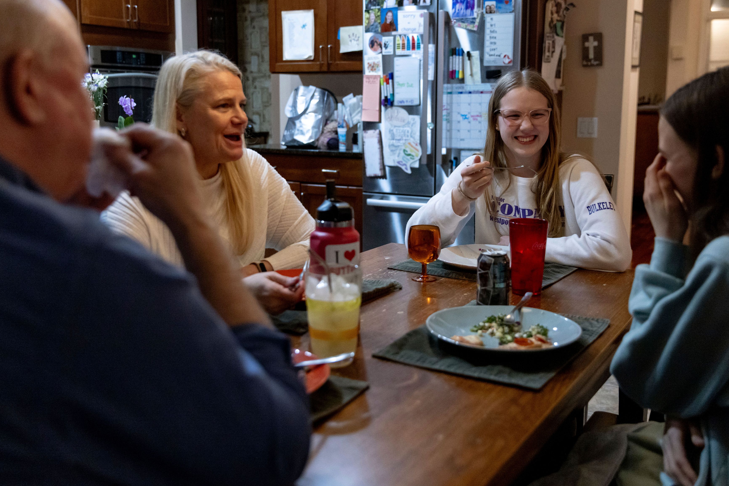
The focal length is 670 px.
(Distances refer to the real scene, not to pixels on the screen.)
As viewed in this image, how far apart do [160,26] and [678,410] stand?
195 inches

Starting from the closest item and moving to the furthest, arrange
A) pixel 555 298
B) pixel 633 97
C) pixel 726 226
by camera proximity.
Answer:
pixel 726 226, pixel 555 298, pixel 633 97

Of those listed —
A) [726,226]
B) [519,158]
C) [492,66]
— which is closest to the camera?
[726,226]

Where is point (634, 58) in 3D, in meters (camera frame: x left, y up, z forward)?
(-1.62, 1.11, 4.04)

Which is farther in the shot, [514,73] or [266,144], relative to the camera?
[266,144]

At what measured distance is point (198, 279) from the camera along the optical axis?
71cm

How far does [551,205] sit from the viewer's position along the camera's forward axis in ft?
6.52

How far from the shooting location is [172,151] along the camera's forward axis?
0.76 meters

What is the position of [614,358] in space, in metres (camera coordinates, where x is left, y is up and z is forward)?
(-0.39, -0.18, 1.06)

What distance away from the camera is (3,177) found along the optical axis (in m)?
0.57

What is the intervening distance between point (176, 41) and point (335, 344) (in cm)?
480

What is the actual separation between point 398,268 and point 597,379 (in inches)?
26.3

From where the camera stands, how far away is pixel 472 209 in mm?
2146

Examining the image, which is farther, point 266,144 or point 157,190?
point 266,144

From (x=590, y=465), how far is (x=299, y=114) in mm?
3746

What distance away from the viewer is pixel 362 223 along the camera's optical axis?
405cm

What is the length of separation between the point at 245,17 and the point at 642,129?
4195 mm

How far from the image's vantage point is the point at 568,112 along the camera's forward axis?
13.1ft

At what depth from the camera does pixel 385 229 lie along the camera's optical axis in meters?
3.93

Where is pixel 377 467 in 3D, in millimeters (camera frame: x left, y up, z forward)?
(-14, -246, 740)

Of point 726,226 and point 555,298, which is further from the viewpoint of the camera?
point 555,298

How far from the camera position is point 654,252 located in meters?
1.13

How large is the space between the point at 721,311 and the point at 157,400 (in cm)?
78
